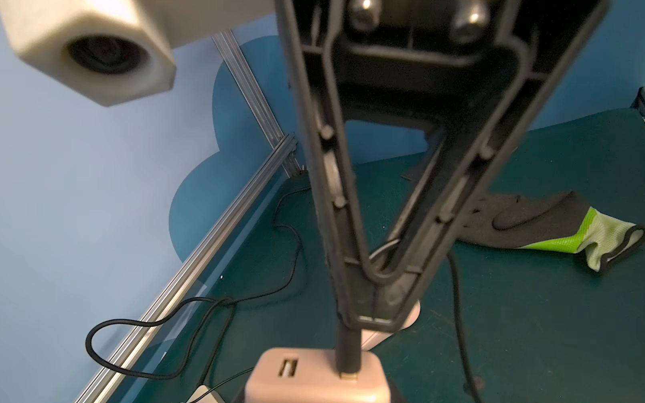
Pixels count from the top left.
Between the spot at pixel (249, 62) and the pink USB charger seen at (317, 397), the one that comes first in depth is the pink USB charger seen at (317, 397).
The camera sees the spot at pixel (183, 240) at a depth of 53 cm.
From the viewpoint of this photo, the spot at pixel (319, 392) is 7 cm away.
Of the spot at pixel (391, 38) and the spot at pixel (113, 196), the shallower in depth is the spot at pixel (391, 38).
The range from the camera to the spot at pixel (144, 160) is 48 cm.
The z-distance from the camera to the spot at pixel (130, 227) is 45 cm.
